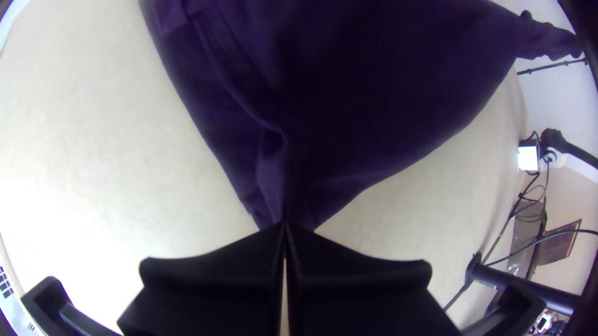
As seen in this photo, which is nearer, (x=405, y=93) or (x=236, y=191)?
(x=236, y=191)

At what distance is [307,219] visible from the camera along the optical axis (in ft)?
0.476

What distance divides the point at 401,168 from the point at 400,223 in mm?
49

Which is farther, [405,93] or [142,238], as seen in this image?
[405,93]

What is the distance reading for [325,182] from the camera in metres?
0.148

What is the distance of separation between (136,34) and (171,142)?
10.1 centimetres

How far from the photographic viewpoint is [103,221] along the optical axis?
11.3 centimetres

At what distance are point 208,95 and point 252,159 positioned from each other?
53 mm

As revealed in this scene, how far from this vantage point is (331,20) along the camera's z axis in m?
0.152

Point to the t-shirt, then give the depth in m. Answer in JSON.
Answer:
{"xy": [374, 80], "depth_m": 0.164}

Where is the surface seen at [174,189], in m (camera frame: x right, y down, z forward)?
(-0.071, 0.011, 0.127)

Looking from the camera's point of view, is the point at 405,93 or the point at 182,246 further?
the point at 405,93

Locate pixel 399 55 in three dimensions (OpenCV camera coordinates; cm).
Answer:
(11.5, -11.5, 16.7)

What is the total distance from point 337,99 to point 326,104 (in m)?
0.011

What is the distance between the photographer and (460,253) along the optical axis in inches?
7.73

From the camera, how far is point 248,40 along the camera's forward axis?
13.9cm

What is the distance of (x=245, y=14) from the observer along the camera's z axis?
13.5 centimetres

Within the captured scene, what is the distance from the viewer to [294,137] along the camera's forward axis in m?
0.145
